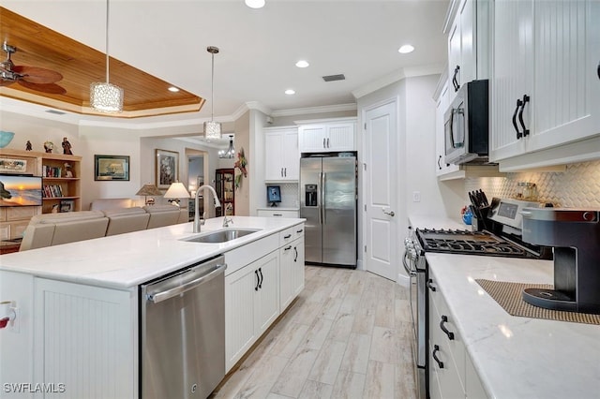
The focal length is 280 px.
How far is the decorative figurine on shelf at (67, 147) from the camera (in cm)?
557.4
